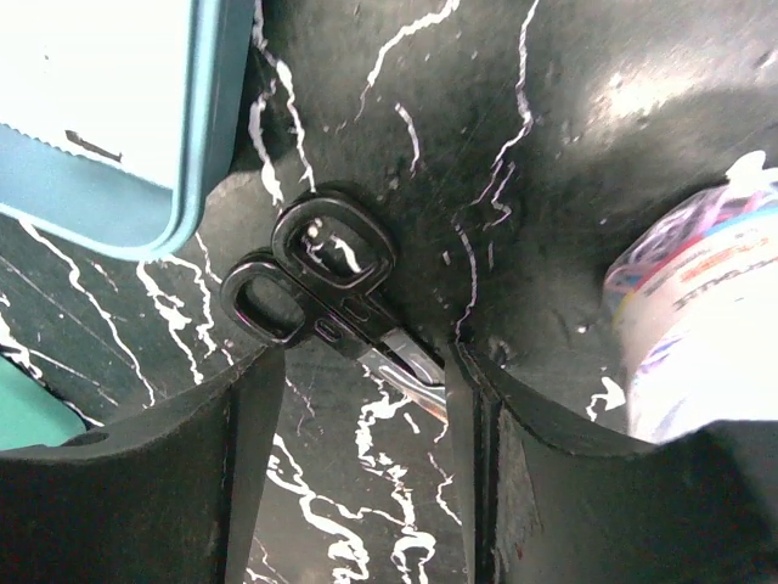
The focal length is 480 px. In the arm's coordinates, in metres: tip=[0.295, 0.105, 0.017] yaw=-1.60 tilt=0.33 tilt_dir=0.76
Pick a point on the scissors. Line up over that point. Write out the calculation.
Scissors: at (342, 309)
Going straight down, the gripper lands at: (365, 346)
Error right in the picture ≈ -0.007 m
Error up in the picture ≈ 0.014 m
Picture right, in the arm's axes = (cos(yaw), sin(yaw)) = (cos(-1.60), sin(-1.60)) = (-0.029, -1.000)
Picture up, in the arm's axes = (-sin(yaw), cos(yaw)) = (1.000, -0.029)
Move = error right * picture right + error up * picture up = -0.007 * (-0.029, -1.000) + 0.014 * (1.000, -0.029) = (0.014, 0.007) m
Goal = tip + move = (0.295, 0.105) + (0.014, 0.007) = (0.309, 0.112) m
Distance to move = sqrt(0.014^2 + 0.007^2) = 0.016 m
Lined up before the move (within 0.02 m)? 0.016 < 0.02, so yes
